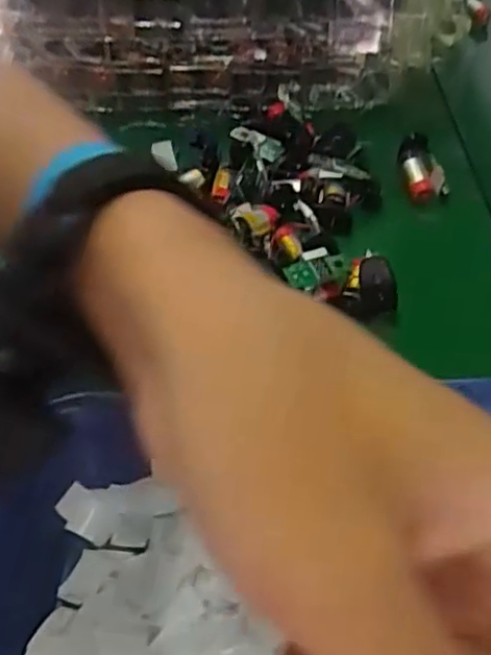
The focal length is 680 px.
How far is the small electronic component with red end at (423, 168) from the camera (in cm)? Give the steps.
Opposite edges: (409, 133), (431, 199)
True size ~ 4.8 cm
Apparent size = sqrt((431 - 409)**2 + (199 - 133)**2) = 70 px
Depth = focal length * true size / apparent size = 680 * 4.8 / 70 = 46.6 cm
